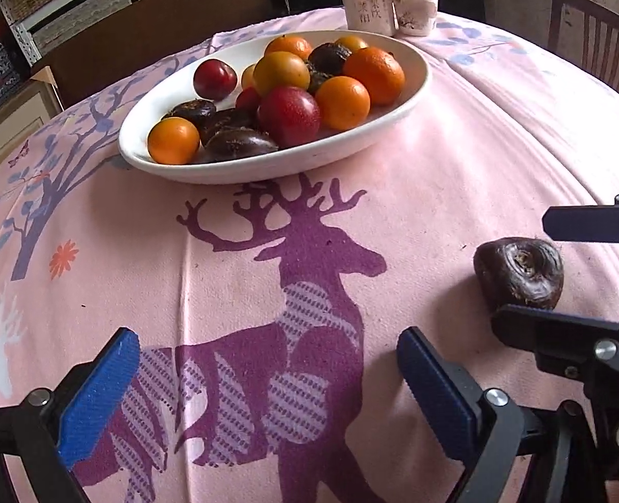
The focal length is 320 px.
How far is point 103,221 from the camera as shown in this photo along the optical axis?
0.192 metres

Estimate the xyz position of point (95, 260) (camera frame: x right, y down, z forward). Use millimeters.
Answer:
(-137, 6, 170)

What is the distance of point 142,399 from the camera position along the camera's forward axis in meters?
0.115

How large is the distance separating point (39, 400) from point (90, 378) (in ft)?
0.060

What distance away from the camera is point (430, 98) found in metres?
0.226

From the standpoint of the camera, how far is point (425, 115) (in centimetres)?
21.1

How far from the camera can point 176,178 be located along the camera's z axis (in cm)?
16.3

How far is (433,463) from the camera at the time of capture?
8.9 centimetres

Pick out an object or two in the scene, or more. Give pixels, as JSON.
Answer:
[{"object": "wooden chair", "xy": [606, 37]}]

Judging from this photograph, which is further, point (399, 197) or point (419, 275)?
point (399, 197)

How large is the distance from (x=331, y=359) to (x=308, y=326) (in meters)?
0.017

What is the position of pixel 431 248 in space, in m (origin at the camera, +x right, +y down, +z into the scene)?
(0.058, -0.001, 0.144)

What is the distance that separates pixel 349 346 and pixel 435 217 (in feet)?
0.263

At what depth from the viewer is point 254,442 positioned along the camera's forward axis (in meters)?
0.102

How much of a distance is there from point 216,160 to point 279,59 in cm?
8.8

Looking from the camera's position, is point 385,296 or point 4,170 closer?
point 385,296

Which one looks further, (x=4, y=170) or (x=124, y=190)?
(x=4, y=170)

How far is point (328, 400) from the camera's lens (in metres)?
0.110
